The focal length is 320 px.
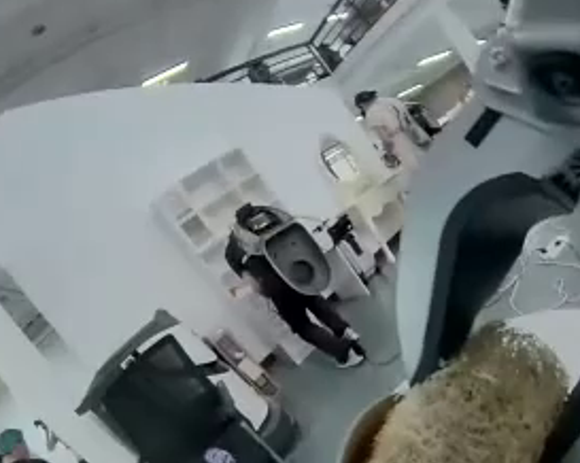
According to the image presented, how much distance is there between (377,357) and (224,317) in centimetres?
160.7

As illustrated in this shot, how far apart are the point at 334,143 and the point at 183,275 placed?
7.697 ft

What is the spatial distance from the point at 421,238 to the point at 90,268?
3.142 m

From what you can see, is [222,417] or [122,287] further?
[122,287]

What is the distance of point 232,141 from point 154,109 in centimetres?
85.9

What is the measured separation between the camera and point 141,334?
5.036ft

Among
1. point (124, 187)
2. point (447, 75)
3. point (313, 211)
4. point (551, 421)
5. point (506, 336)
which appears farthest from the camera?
point (447, 75)

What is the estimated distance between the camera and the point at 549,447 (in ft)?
0.248

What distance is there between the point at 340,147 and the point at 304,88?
0.897 m

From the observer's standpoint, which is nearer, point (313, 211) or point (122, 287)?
point (122, 287)

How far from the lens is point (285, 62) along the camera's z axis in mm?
6534

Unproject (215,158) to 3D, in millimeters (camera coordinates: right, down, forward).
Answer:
(-707, -711, 3200)

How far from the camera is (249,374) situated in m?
2.281

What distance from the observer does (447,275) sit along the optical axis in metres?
0.111

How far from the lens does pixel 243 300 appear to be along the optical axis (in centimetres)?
268.8

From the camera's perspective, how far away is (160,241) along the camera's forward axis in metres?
2.958

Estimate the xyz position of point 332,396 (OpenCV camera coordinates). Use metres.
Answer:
(0.253, 1.028, 1.813)

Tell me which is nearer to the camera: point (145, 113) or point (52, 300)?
point (52, 300)

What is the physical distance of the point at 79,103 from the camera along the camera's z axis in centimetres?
303.5

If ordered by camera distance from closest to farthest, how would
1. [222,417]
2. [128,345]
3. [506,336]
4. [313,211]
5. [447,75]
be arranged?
[506,336] → [222,417] → [128,345] → [313,211] → [447,75]

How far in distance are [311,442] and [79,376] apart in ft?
13.404

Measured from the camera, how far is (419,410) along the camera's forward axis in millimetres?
99

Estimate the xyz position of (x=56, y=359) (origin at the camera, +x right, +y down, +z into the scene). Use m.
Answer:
(-3.505, 1.611, 4.008)
